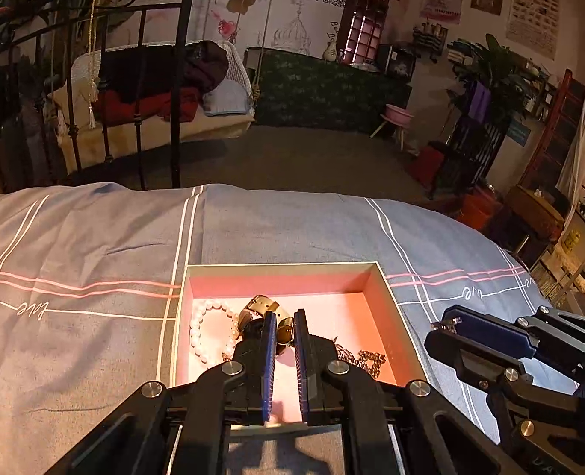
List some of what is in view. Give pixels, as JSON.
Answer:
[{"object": "small gold ring", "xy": [285, 333]}, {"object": "tan strap", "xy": [263, 305]}, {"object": "pearl bracelet", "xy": [201, 335]}, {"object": "silver chain necklace", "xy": [365, 360]}]

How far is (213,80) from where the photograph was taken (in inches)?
50.74

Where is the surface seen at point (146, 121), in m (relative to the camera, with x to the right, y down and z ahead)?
(-0.714, -0.589, 1.067)

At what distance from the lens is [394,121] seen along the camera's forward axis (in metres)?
2.472

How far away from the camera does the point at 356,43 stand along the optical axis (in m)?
2.330

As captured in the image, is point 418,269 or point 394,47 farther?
point 394,47

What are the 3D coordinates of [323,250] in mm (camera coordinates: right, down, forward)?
(41, 18, 349)

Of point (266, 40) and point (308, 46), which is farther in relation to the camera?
point (308, 46)

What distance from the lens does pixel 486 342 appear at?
0.343 feet

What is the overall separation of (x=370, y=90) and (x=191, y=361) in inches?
116.01

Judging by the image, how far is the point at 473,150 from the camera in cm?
202.2

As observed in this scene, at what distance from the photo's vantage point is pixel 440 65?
2169mm

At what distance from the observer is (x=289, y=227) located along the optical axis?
37.3 centimetres

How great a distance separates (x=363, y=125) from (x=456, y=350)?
296.5 cm

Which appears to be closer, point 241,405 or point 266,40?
point 241,405

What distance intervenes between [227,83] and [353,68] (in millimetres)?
1527

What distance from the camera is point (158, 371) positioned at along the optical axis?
194 millimetres

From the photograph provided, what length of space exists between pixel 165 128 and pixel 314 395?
4.454 feet
